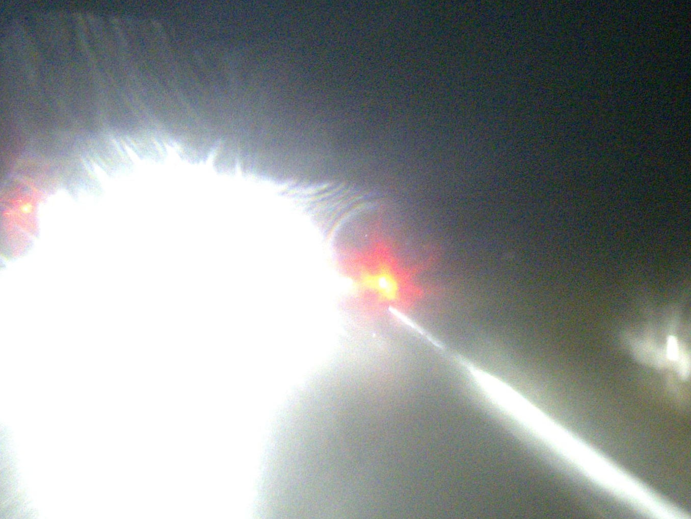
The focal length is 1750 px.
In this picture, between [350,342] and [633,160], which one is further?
[633,160]

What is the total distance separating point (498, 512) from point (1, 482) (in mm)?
2986

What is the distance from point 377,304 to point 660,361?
48.9 feet

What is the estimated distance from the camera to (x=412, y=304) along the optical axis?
2738 cm

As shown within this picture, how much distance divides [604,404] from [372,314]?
45.3ft

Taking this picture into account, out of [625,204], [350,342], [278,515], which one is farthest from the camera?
[625,204]

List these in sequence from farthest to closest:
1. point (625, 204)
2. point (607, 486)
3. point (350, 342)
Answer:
point (625, 204)
point (350, 342)
point (607, 486)

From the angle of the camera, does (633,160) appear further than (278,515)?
Yes

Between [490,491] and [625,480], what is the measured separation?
1.40 meters

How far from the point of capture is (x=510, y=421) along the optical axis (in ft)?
51.9

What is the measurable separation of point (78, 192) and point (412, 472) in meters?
53.5

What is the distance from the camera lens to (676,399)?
12437mm

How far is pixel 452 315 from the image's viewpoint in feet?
89.3

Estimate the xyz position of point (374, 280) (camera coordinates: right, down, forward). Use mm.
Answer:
(452, 325, 27397)

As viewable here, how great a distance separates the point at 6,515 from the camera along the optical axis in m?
9.86

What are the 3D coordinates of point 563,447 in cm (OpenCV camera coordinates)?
(163, 139, 1303)

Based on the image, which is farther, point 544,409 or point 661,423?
point 544,409

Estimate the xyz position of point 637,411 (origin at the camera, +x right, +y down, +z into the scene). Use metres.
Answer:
(2.14, 1.10, 12.81)

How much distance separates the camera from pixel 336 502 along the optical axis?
33.9ft

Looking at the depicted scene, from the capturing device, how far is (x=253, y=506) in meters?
10.1

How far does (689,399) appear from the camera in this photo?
12.5 meters

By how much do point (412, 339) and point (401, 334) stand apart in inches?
9.2

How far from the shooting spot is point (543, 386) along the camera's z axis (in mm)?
17766
